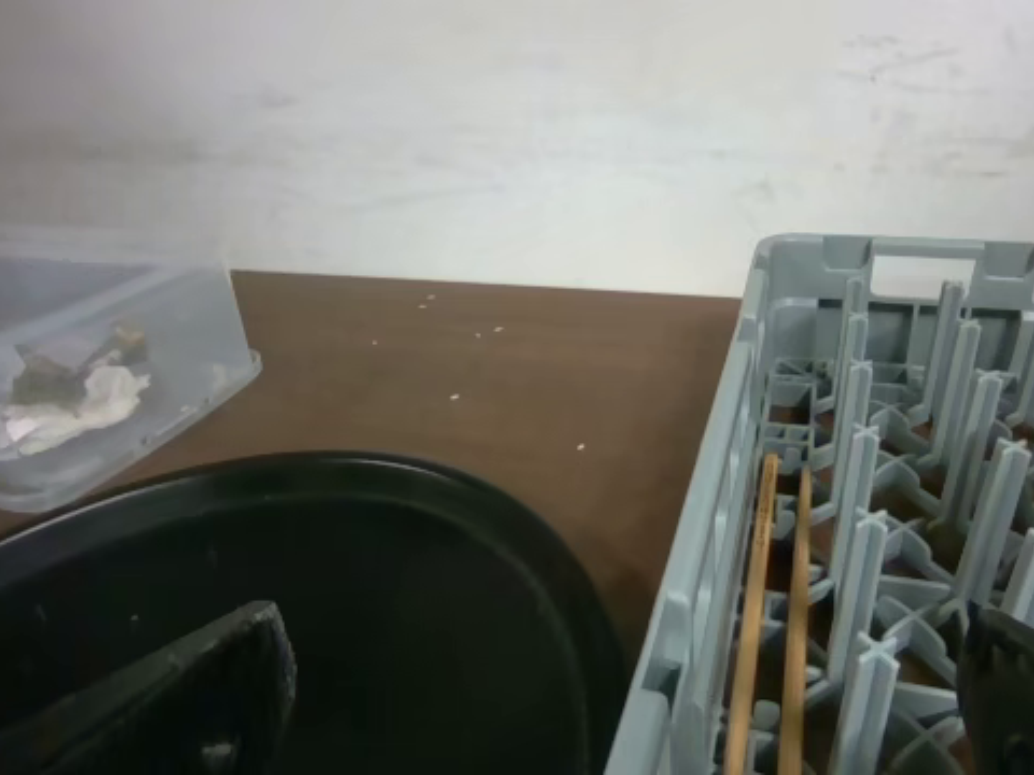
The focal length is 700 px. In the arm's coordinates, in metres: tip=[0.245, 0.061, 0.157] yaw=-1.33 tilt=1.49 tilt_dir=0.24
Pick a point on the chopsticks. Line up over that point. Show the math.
Chopsticks: at (755, 599)
Where the gripper would land: below the picture
Error right in the picture ≈ 0.048 m
Error up in the picture ≈ 0.151 m
Picture right, in the arm's axes = (cos(yaw), sin(yaw)) = (cos(-1.33), sin(-1.33)) = (0.238, -0.971)
Picture up, in the arm's axes = (-sin(yaw), cos(yaw)) = (0.971, 0.238)
Move = error right × picture right + error up × picture up = 0.048 × (0.238, -0.971) + 0.151 × (0.971, 0.238) = (0.158, -0.011) m
New position = tip + move = (0.245, 0.061) + (0.158, -0.011) = (0.403, 0.050) m
Distance to move = √(0.158² + (-0.011)²) = 0.158 m
Already lined up (within 0.02 m)? 0.158 ≥ 0.02, so no
